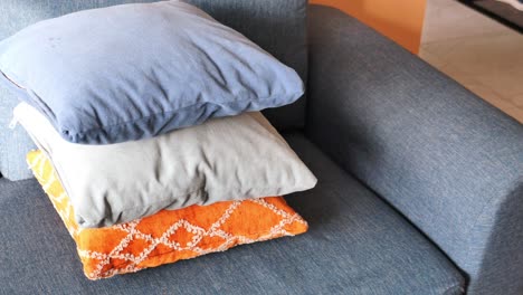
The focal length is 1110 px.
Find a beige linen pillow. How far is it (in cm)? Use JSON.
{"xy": [169, 168], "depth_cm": 180.0}
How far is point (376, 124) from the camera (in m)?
2.094
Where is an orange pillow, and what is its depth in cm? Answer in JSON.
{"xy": [168, 229], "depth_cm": 184.4}
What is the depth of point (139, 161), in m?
1.789
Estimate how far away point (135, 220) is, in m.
1.827
